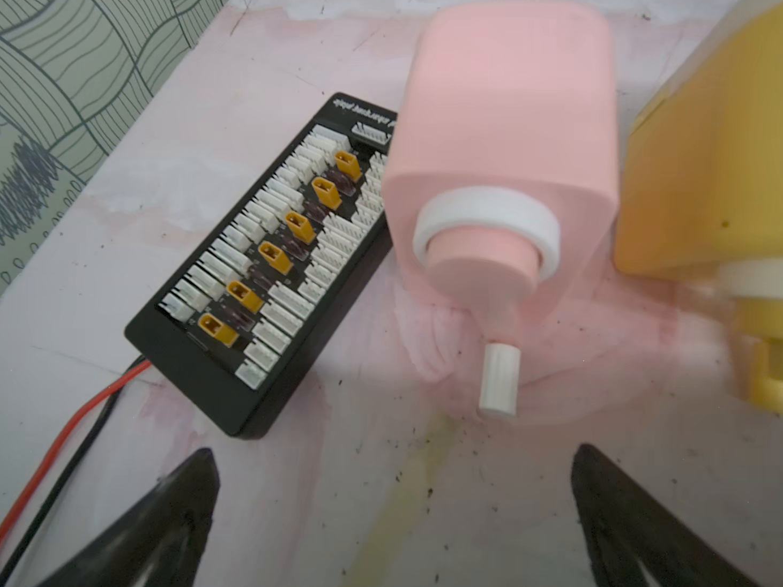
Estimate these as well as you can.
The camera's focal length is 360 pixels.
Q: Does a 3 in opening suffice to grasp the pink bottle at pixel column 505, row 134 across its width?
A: yes
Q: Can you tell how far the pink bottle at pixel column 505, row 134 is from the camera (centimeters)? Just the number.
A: 8.0
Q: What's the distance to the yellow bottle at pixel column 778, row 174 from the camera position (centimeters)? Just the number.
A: 7.1
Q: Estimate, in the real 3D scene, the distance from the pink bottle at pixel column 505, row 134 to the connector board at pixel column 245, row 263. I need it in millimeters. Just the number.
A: 112
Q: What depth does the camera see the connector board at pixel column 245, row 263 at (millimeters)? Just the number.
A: 147
